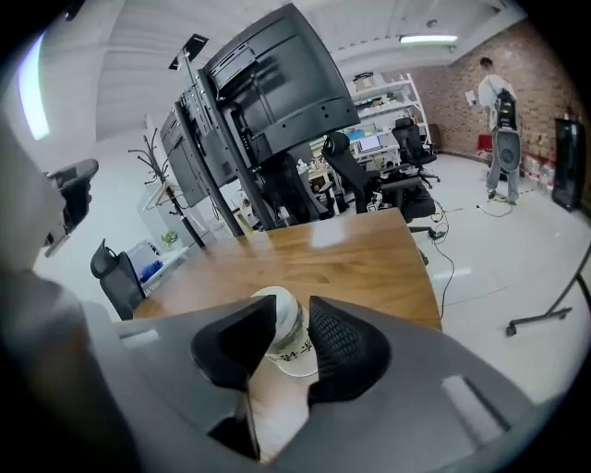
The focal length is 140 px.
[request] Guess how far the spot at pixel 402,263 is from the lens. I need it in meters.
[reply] 0.16 m
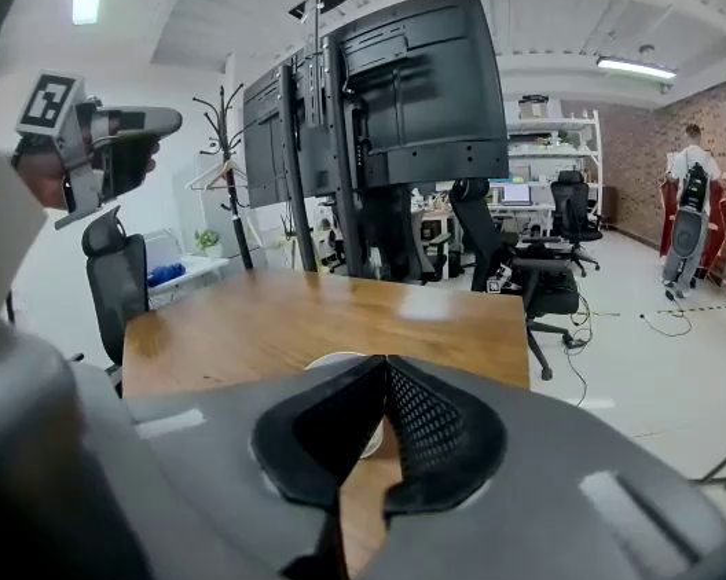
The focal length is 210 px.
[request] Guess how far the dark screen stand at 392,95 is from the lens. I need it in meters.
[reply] 0.42 m
